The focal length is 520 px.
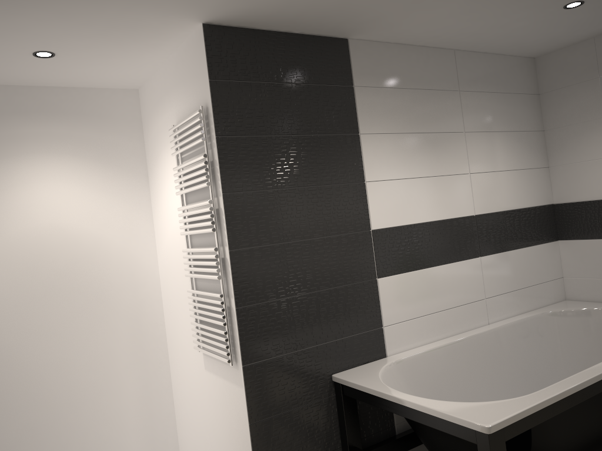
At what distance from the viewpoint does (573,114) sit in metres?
3.76

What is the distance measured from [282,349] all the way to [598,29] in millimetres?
2903

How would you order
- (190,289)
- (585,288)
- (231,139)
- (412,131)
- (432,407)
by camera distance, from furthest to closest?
(585,288), (412,131), (190,289), (231,139), (432,407)

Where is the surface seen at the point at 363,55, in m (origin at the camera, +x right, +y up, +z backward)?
(0.37, 0.90, -3.07)

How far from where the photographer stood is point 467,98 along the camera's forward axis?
11.6 feet

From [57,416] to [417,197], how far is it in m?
2.55

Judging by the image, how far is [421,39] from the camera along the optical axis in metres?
3.21

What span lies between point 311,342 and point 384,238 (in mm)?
748

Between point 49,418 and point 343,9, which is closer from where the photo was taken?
point 343,9

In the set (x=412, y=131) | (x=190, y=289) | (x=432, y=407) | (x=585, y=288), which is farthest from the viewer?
(x=585, y=288)

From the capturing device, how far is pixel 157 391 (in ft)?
11.3

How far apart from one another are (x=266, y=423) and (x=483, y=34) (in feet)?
8.55

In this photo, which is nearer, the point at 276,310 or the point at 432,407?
the point at 432,407

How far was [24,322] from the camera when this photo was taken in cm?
308

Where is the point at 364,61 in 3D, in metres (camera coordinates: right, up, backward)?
(0.37, 0.86, -3.07)

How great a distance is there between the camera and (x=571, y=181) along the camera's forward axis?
381cm

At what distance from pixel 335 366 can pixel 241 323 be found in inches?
24.4

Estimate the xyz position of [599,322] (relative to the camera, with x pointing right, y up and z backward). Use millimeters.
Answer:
(2032, -774, -3542)

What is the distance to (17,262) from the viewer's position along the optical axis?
3.09 m

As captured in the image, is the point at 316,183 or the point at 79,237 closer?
the point at 316,183

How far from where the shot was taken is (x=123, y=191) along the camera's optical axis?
11.3 ft

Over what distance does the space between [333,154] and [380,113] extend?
17.5 inches

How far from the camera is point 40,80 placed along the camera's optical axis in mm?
3121
